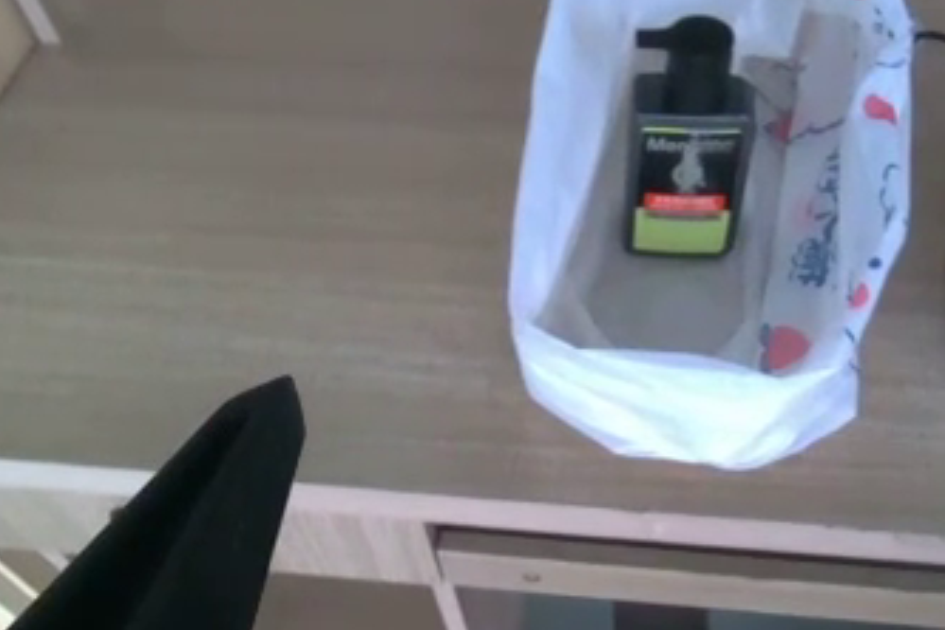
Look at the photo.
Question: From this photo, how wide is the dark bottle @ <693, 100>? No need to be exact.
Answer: It's about 6 centimeters across.

